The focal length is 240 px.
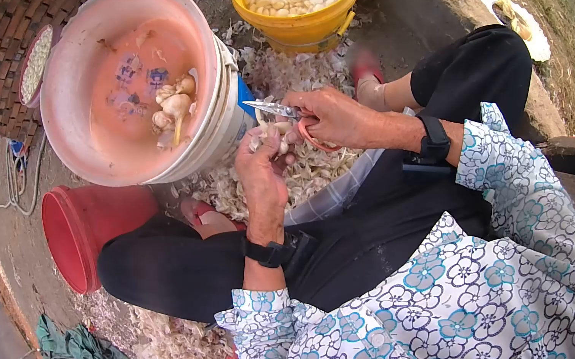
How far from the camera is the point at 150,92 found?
35.9 cm

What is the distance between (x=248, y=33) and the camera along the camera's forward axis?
0.626 meters

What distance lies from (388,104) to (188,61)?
40.5 centimetres

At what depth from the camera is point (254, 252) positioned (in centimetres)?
27.8

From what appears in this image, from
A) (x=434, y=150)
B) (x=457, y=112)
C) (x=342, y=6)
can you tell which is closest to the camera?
(x=434, y=150)

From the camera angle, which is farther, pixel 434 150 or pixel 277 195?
pixel 277 195

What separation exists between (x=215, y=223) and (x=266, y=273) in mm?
344

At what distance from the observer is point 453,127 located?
0.219m

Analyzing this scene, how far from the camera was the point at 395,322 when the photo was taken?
0.541ft

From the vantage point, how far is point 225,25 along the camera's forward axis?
2.073 ft

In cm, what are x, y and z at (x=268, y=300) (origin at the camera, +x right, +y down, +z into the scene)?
(-2.6, 15.3, 27.1)

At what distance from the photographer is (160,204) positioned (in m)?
0.723

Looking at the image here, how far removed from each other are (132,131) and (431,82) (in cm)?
54.2

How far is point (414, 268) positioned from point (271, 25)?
454 mm

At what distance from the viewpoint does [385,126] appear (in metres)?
0.240

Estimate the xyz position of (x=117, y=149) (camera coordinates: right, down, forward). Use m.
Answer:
(-0.308, -0.053, 0.340)

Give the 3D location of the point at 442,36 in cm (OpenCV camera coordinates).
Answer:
(39.6, -37.2, 42.4)

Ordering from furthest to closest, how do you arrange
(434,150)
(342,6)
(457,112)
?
(342,6) → (457,112) → (434,150)

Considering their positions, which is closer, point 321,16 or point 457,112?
point 457,112

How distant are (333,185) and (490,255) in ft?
0.831

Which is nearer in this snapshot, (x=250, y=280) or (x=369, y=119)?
(x=369, y=119)

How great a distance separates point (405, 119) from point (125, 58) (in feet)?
1.558

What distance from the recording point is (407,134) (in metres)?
0.233
